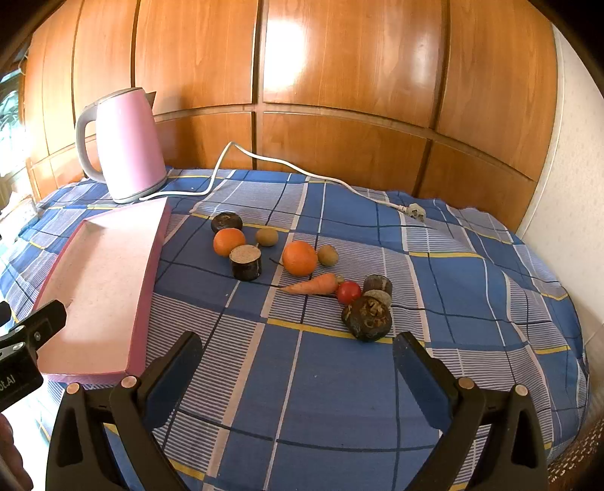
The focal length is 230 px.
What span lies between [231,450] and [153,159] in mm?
498

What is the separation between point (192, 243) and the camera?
0.291m

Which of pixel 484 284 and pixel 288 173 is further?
pixel 288 173

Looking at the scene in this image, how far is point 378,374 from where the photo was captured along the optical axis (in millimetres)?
177

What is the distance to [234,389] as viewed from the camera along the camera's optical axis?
15.8 cm

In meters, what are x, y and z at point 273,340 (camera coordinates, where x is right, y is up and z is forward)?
(-0.021, -0.068, 0.199)

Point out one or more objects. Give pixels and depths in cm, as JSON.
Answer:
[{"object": "carrot", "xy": [315, 285], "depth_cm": 23.9}, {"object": "small red tomato", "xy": [348, 292], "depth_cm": 22.8}, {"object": "loose plug", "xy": [414, 212], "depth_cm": 37.7}, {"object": "shallow pink-rimmed tray", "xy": [150, 260], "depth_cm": 21.8}]

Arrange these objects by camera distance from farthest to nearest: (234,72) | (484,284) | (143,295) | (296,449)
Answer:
(234,72)
(484,284)
(143,295)
(296,449)

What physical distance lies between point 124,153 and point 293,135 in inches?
14.08

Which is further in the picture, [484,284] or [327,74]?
[327,74]

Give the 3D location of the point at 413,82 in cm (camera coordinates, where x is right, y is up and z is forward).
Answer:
(23.7, 36.8, 31.9)

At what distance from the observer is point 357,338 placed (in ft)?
0.651

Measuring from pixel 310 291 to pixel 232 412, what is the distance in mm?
142

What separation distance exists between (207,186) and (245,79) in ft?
0.832

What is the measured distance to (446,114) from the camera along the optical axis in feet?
1.116

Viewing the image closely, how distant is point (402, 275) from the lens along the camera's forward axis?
0.278 meters

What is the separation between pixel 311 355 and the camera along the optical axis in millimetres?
190

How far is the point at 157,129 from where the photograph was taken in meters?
0.462
